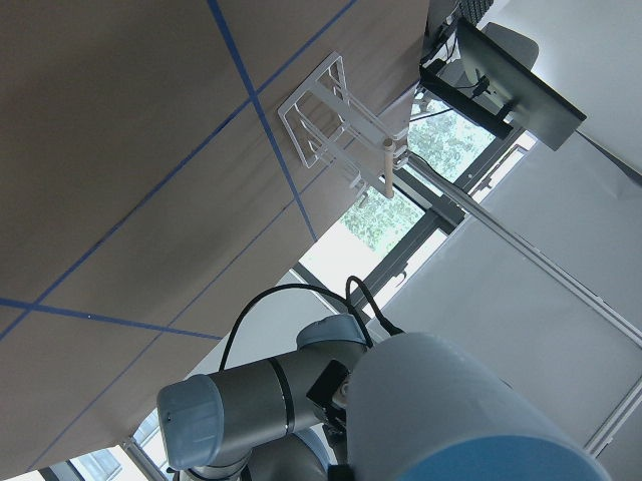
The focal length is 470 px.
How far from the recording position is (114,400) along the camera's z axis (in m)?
1.03

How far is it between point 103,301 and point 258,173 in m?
0.32

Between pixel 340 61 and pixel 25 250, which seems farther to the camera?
pixel 340 61

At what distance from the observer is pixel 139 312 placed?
32.63 inches

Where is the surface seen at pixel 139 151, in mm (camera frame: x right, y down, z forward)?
(-211, -107, 543)

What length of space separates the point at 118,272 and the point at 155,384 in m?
0.59

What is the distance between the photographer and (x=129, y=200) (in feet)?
1.94

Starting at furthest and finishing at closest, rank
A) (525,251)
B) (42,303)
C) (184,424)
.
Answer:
(525,251), (42,303), (184,424)

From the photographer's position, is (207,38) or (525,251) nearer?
(207,38)

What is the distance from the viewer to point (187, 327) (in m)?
1.07

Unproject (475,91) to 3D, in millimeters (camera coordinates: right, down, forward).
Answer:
(398, -391, 1202)

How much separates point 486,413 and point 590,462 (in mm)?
31

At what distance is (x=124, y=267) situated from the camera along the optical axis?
0.69 meters

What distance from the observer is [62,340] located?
0.69m

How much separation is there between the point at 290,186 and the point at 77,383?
1.764 feet

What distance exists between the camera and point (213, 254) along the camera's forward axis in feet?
2.94

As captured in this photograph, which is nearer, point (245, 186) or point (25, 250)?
point (25, 250)

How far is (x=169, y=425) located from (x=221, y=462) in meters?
0.08

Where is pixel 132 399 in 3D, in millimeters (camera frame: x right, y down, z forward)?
(-455, 377, 1125)

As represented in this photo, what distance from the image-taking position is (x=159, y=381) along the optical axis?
1.18 m

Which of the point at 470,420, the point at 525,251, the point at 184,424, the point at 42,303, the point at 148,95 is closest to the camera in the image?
the point at 470,420

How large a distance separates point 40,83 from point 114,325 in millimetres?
498

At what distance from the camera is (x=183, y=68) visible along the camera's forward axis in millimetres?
503
